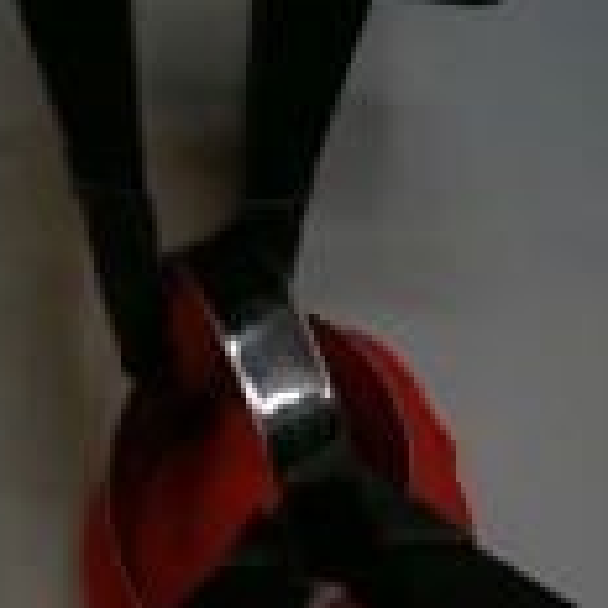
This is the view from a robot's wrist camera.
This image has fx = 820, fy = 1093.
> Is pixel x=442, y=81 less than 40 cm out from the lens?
Yes.
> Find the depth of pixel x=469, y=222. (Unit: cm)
Somewhere near 22.0 cm.
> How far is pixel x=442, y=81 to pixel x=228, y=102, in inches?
Estimated: 2.4 in.
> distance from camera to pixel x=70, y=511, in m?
The camera is 0.182 m from pixel x=70, y=511.
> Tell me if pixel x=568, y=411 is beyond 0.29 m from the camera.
No.
